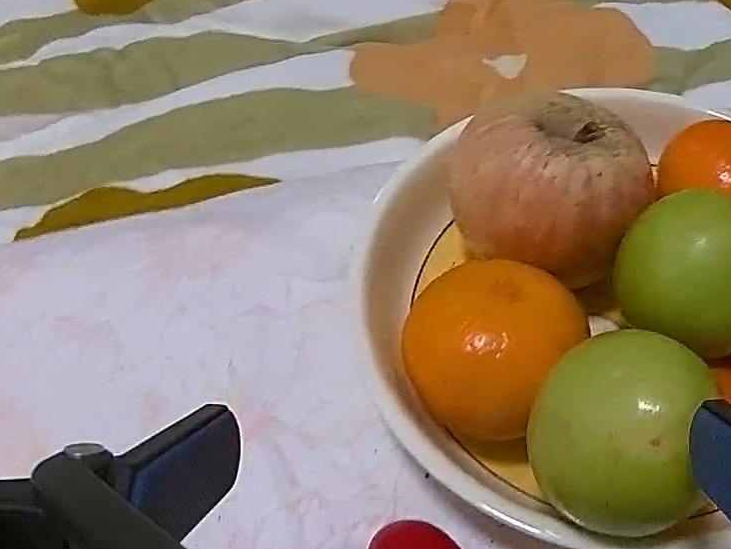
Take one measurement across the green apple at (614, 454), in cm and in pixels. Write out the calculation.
Physical span ≈ 5.2 cm
Edges: (601, 532), (637, 330)
Span in pixels = √((637 - 601)² + (532 - 330)²) = 205 px
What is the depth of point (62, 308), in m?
0.282
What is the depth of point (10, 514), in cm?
8.6
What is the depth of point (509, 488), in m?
0.213
